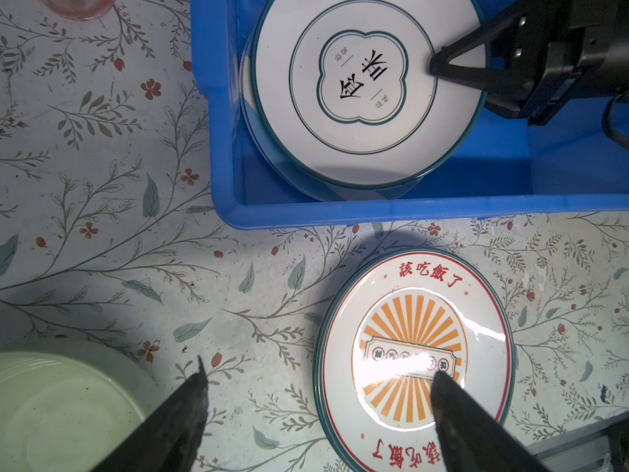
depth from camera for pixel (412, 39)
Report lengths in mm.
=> 244
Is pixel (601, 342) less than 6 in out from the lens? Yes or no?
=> no
